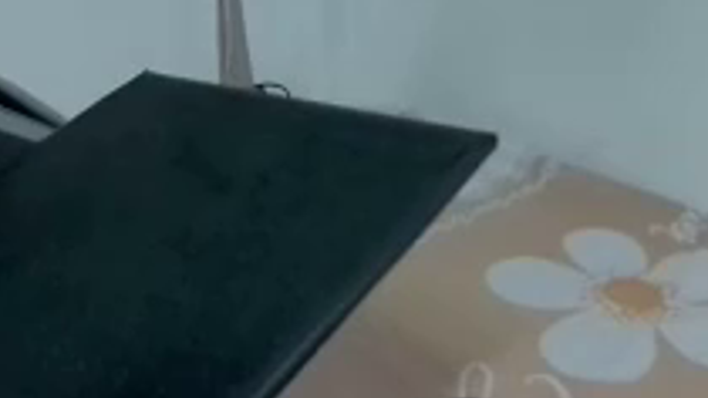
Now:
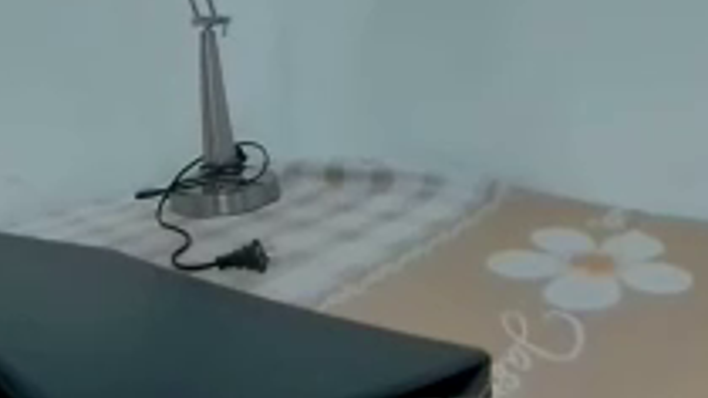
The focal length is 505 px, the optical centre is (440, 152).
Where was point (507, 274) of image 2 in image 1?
[510, 299]
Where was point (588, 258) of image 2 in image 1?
[629, 285]
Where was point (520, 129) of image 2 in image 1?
[582, 94]
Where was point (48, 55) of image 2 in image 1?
out of view
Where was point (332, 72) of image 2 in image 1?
[377, 10]
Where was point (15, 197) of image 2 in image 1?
hidden
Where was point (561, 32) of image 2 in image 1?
out of view
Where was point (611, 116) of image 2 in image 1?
[701, 88]
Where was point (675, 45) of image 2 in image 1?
out of view
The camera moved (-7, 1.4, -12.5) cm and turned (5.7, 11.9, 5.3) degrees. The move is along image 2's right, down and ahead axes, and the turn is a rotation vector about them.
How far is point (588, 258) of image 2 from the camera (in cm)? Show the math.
In image 1: (629, 285)
Lens distortion: too large to triangulate
Estimated depth ~ 45.2 cm
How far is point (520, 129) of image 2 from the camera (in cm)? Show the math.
In image 1: (582, 94)
Lens distortion: small
With the camera's turn undone = (582, 94) rotated by (-5.7, -11.9, -5.3) degrees = (470, 138)
Shift in x = 470 - 520 = -50 px
Pixels from centre = 470 - 440 = 30 px
Depth = (focal length * move right - pixels from centre * move ahead) / shift = (505 * (-7) - 30 * (-12.5)) / (-50) = (-3535 - (-375)) / (-50) = -3160 / (-50) = 63.2 cm
